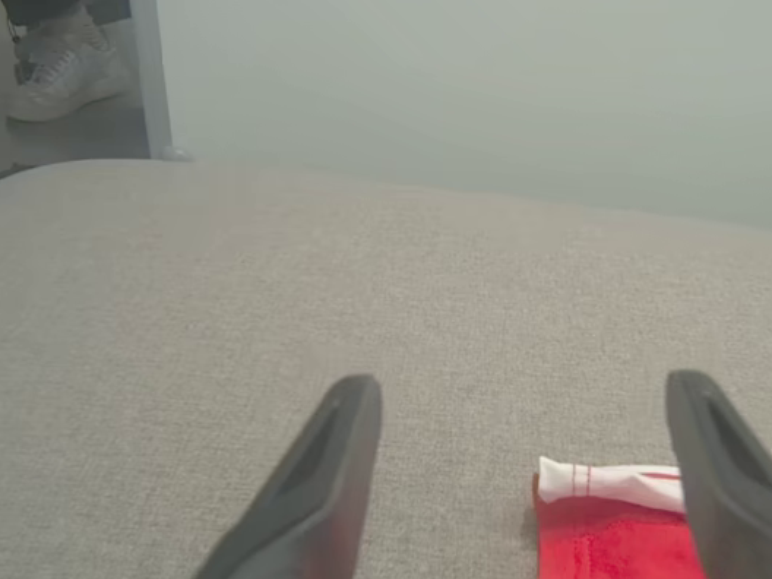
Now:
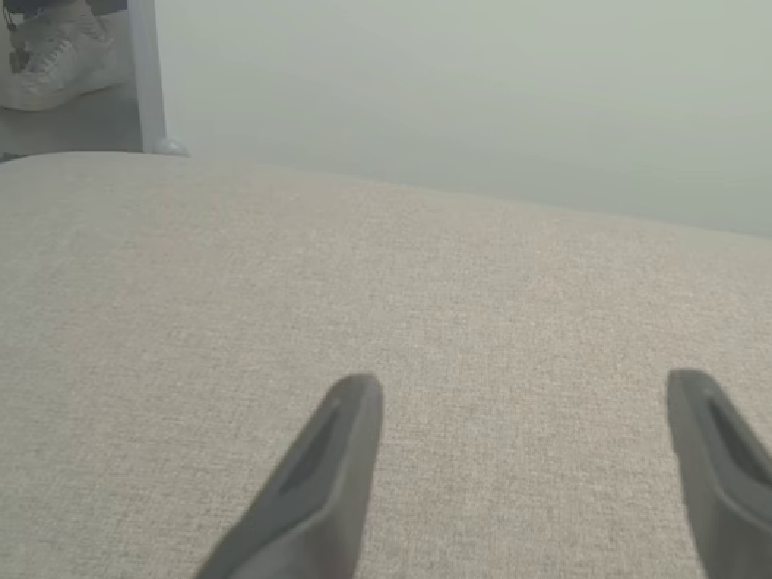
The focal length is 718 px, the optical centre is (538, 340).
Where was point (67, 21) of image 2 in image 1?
[70, 31]
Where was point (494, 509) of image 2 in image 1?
[490, 479]
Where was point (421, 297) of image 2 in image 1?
[420, 288]
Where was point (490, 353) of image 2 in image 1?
[486, 338]
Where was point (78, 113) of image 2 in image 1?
[83, 122]
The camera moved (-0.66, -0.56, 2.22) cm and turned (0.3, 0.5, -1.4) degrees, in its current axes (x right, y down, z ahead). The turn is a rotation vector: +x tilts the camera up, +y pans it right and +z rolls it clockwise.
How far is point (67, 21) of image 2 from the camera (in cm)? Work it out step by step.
Match in image 1: (70, 31)
Lens distortion: too large to triangulate
Estimated depth ≈ 164.8 cm
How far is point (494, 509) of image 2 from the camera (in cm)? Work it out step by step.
Match in image 1: (490, 479)
Lens distortion: small
Without the rotation = (490, 479) rotated by (-0.3, -0.5, 1.4) degrees = (480, 482)
Parallax in y = 482 - 509 = -27 px
Pixels from centre = 482 - 340 = 142 px
Depth = (focal length * move down - pixels from centre * move ahead) / parallax = (718 * (-0.56) - 142 * 2.22) / (-27) = (-402.08 - 315.24) / (-27) = -717.32 / (-27) = 26.6 cm
